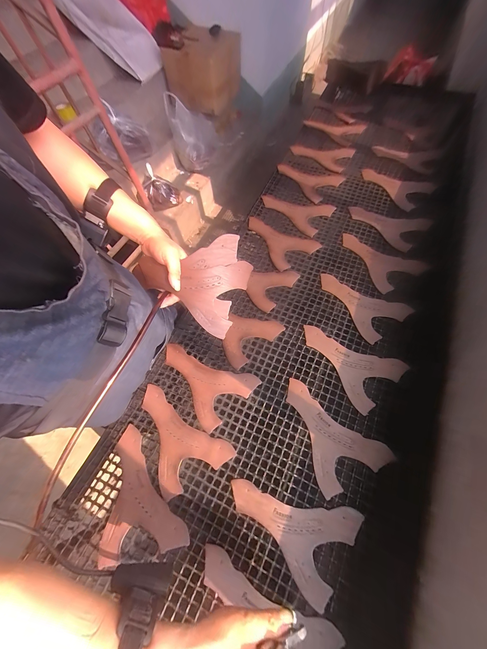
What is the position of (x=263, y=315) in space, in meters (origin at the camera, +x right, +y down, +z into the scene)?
(0.050, -0.022, 0.603)

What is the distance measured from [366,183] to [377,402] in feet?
2.42

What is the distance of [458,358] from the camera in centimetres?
49.3

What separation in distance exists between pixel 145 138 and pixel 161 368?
148.0 centimetres

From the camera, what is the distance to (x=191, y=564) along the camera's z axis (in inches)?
16.29

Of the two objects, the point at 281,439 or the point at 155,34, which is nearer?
the point at 281,439

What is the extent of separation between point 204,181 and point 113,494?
174.1 cm

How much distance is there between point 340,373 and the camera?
53.9cm

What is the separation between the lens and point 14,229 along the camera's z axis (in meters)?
0.18

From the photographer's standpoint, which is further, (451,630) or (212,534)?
(212,534)

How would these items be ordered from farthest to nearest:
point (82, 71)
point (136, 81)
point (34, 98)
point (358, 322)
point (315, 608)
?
point (136, 81) > point (82, 71) > point (358, 322) > point (315, 608) > point (34, 98)

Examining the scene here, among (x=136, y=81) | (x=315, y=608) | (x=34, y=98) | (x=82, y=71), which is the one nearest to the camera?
(x=34, y=98)

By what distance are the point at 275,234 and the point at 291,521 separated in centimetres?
70.6

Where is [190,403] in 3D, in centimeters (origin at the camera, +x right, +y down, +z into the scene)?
(-11.9, 17.7, 52.9)

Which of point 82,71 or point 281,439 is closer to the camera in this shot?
point 281,439

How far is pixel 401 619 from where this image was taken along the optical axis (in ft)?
1.16

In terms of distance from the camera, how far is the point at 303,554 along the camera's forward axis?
1.355ft

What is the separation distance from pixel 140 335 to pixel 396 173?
3.438ft

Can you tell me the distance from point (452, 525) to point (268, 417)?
1.051 ft

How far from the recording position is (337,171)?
85.8 cm

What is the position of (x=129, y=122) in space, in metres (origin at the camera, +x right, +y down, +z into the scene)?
(-0.625, -1.106, 1.289)

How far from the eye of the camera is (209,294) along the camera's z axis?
43.8 centimetres

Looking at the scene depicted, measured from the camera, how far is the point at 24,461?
122.8cm
